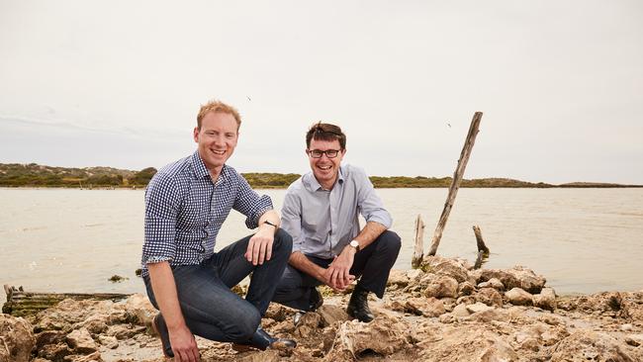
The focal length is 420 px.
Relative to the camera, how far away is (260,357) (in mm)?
3197

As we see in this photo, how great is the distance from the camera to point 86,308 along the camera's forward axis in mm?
5551

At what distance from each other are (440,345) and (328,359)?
86cm

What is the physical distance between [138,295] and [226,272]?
9.52 ft

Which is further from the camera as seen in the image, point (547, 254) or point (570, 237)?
point (570, 237)

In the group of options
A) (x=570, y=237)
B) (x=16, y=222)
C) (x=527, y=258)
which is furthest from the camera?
(x=16, y=222)

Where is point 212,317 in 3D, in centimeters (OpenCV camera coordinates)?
(-82, 103, 317)

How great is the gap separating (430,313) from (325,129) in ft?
8.54

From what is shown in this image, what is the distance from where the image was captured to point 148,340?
430 centimetres

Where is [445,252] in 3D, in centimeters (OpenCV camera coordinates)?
(371, 214, 1259)

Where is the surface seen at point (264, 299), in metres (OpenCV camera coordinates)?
(-0.49, 1.01, 3.62)

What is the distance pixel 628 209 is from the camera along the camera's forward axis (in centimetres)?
2853

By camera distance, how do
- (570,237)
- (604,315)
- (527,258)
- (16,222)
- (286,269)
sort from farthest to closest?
(16,222) > (570,237) > (527,258) > (604,315) > (286,269)

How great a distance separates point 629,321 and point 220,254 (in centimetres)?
473

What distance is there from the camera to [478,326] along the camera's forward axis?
13.5 ft

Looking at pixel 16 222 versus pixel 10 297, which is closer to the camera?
pixel 10 297

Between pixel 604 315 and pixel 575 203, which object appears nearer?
pixel 604 315

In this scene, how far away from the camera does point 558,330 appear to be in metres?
3.73

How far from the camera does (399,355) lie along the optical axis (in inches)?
129

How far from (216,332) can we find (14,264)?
378 inches

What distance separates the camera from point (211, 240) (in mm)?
3459

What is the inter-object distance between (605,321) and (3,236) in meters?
17.4

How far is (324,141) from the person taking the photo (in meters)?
4.27
